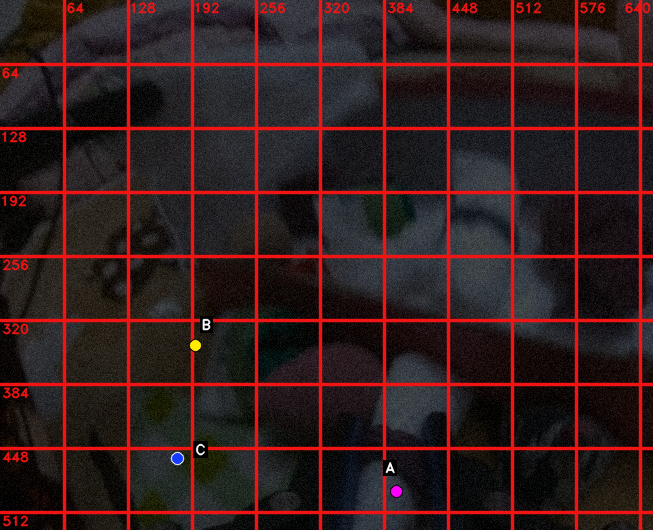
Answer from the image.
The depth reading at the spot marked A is ten centimetres.
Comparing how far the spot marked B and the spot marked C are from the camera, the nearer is the spot marked C.
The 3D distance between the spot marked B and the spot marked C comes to eight centimetres.
